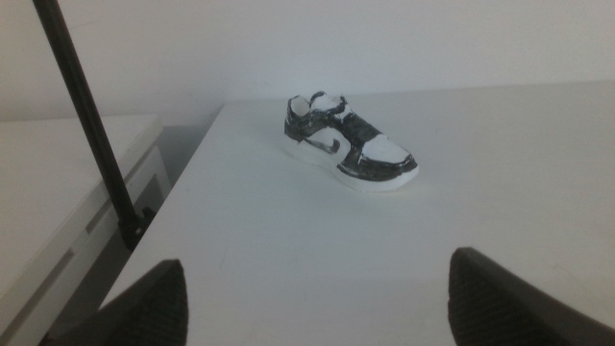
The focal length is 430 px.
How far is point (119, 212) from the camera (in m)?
0.494
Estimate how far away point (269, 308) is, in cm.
31.0
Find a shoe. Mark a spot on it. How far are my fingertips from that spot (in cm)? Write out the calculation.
Where the fingertips would meet: at (321, 286), depth ≈ 11.9 cm
Shoe: at (348, 143), depth ≈ 42.3 cm
Forward = object depth - fingertip depth = 42.3 - 11.9 = 30.4 cm
Right of the fingertips ≈ 3.6 cm
Down from the fingertips ≈ -6.0 cm
Distance = sqrt(forward^2 + right^2 + down^2) = sqrt(30.4^2 + 3.6^2 + (-6.0)^2) = 31.2 cm
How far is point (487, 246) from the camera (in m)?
0.344
